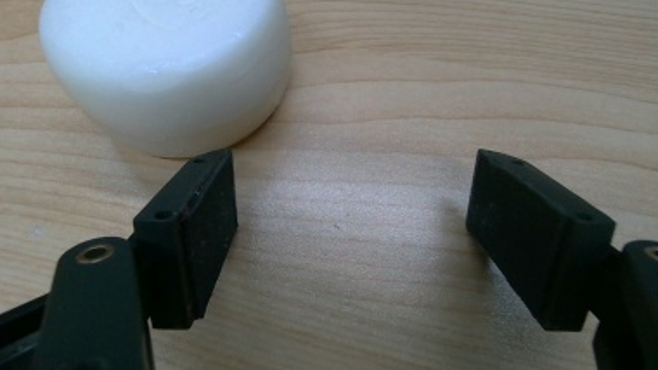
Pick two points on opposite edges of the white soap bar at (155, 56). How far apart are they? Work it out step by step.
True size ≈ 6.1 cm
Opposite edges: (45, 56), (290, 56)
Size in the image = 290 − 45 = 245 px
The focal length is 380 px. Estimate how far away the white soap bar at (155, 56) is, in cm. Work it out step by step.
Depth = focal length × true size ÷ size in the image = 380 × 6.1 ÷ 245 = 9.5 cm
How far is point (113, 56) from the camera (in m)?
0.088
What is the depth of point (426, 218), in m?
0.108
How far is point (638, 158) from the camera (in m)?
0.118
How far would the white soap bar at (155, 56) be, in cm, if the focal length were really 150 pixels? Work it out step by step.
Depth = focal length × true size ÷ size in the image = 150 × 6.1 ÷ 245 = 3.7 cm
